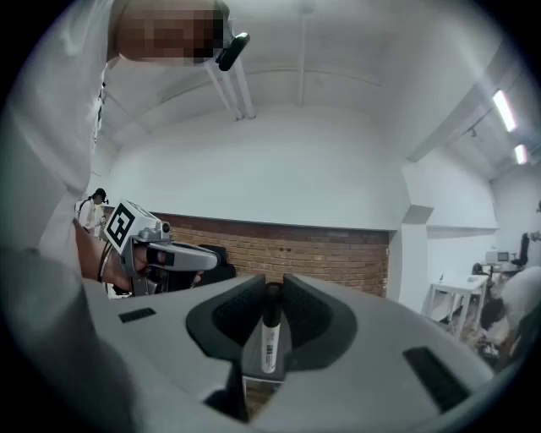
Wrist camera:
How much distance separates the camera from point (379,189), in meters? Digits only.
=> 1.061
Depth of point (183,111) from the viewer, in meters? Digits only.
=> 1.595
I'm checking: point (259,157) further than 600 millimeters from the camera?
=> Yes.
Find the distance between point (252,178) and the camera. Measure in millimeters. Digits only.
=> 1236
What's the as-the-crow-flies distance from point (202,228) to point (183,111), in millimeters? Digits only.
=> 2115
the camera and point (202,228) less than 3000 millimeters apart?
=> Yes.
